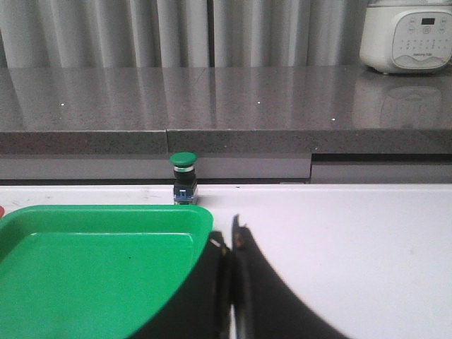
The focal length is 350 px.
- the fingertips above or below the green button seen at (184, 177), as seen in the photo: below
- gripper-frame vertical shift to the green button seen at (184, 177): down: 0.117 metres
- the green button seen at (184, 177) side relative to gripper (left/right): left
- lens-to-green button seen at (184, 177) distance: 0.477 metres
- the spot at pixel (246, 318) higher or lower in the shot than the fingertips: lower
